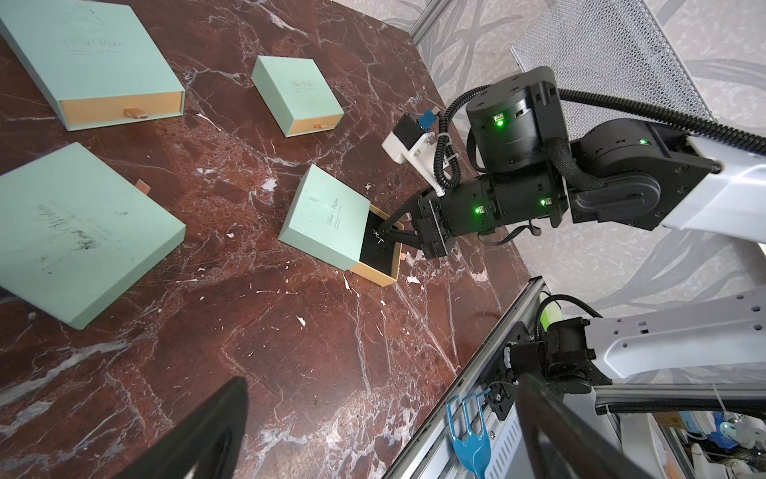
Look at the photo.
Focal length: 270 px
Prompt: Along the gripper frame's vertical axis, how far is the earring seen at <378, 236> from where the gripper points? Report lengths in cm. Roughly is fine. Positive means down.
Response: 8

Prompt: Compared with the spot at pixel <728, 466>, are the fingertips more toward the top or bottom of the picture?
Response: top

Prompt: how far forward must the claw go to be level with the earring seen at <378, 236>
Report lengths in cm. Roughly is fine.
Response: 28

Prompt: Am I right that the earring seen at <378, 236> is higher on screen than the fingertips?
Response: yes

